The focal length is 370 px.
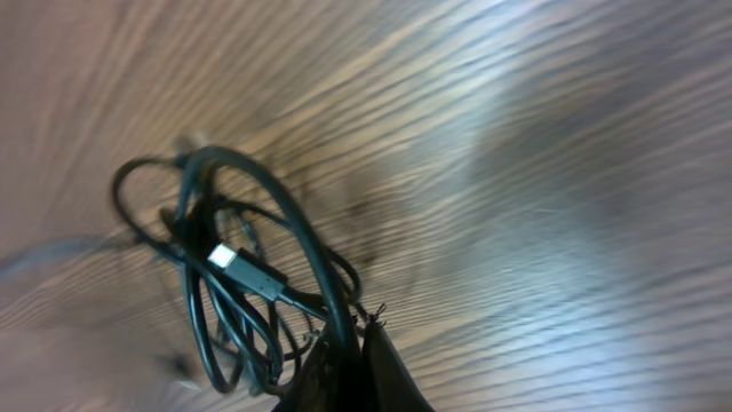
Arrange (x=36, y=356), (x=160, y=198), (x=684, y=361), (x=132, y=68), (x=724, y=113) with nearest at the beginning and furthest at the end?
(x=724, y=113)
(x=684, y=361)
(x=132, y=68)
(x=160, y=198)
(x=36, y=356)

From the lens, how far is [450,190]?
0.671 ft

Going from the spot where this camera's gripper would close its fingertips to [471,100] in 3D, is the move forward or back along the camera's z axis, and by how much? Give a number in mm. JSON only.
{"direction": "forward", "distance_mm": 89}

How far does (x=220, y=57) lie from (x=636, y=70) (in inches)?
8.76

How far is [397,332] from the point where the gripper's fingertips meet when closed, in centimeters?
16.9

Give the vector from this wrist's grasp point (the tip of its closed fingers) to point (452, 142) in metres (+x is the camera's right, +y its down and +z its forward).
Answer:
(0.047, -0.067, 0.100)

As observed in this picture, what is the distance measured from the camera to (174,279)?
13.04 inches

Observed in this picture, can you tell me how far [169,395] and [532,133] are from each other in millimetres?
449

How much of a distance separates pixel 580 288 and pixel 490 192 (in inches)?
2.76

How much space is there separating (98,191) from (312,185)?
0.224 metres

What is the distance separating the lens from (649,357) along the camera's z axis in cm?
19.4

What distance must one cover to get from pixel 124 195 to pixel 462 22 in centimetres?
30.2

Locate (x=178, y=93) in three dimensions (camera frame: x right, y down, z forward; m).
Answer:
(-0.127, -0.077, 0.255)

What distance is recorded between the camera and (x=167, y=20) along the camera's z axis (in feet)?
0.782

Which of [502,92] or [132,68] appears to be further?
[132,68]

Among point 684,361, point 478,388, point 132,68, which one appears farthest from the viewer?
point 132,68

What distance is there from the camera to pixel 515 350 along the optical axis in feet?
0.732

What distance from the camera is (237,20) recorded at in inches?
8.63

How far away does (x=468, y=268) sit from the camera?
216 mm

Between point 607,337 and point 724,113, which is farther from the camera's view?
point 607,337

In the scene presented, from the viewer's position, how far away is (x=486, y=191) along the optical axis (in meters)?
0.197

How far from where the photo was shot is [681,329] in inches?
7.20

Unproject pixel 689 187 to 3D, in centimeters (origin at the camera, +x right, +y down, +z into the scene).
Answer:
(14.4, -0.8, 16.2)

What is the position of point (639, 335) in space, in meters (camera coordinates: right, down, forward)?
(0.145, 0.069, 0.192)

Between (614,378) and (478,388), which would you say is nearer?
(614,378)

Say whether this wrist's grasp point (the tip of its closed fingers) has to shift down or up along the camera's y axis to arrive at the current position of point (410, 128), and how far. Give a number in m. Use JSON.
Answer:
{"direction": "up", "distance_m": 0.076}

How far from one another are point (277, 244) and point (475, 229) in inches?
5.49
